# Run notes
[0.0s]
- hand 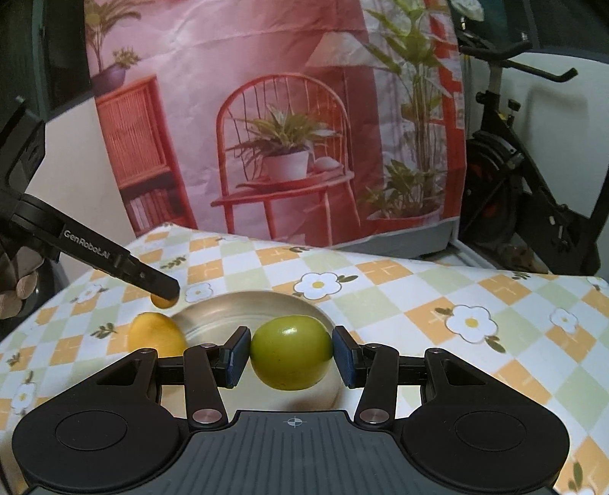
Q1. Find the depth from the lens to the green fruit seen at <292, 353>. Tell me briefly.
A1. 12.4 cm from the camera.

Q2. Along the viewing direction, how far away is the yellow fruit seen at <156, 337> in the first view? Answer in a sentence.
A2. Its depth is about 21.3 cm.

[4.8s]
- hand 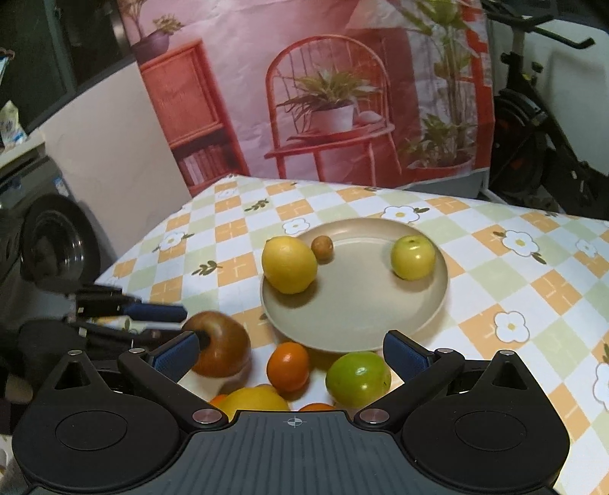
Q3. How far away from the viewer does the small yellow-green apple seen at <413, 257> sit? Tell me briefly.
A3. Looks like 26.0 cm.

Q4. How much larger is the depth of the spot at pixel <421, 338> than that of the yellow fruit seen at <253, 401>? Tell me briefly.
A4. Roughly 6.7 cm.

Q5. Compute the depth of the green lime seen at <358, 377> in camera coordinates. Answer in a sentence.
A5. The camera is 17.9 cm from the green lime seen at <358, 377>.

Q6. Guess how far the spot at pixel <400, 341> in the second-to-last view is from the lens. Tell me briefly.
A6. Roughly 23.7 cm from the viewpoint.

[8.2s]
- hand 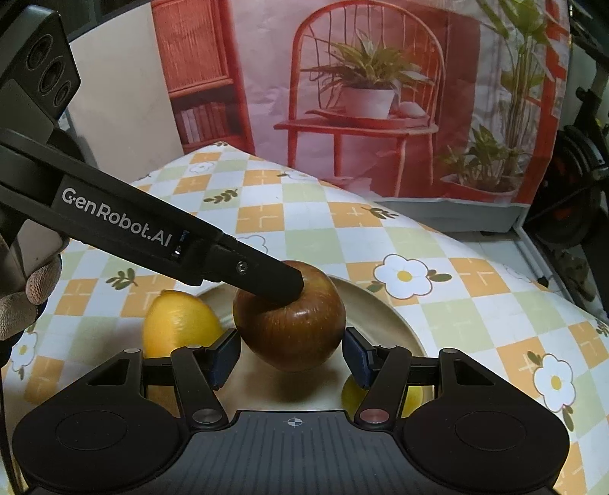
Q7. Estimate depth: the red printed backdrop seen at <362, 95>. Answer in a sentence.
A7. Its depth is about 61.9 cm.

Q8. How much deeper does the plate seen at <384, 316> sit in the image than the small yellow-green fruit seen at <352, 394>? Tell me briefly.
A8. Just about 4.5 cm.

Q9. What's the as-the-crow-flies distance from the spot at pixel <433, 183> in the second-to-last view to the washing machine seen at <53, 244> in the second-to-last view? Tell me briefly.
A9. Around 168.1 cm, point to point.

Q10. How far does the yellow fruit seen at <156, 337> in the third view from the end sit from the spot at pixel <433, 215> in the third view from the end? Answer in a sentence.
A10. It comes to 108.4 cm.

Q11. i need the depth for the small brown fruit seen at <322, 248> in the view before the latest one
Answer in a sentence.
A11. It's 33.0 cm away.

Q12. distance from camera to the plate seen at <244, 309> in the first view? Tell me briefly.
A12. Depth: 29.0 cm.

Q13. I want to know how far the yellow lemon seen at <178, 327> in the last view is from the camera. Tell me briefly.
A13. 15.7 cm from the camera.

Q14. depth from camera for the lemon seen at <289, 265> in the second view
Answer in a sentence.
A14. It's roughly 28.1 cm from the lens.

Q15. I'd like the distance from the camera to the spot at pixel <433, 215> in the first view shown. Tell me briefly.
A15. Depth: 101.8 cm.

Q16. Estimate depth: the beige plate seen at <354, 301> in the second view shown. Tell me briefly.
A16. About 28.2 cm.

